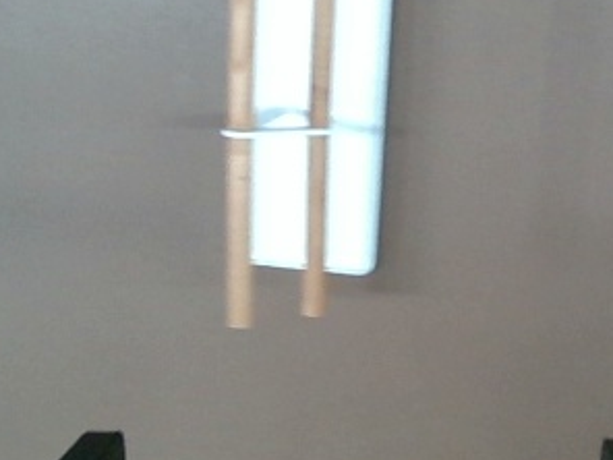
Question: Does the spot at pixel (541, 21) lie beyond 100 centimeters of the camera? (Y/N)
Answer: N

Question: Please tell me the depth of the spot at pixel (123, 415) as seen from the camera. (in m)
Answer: 0.699 meters

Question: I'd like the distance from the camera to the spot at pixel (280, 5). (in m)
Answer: 0.542 meters

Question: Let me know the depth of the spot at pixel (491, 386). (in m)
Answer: 0.624 meters

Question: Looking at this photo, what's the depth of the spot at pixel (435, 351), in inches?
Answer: 24.7 inches

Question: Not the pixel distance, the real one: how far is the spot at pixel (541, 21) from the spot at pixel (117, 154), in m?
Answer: 0.336 meters

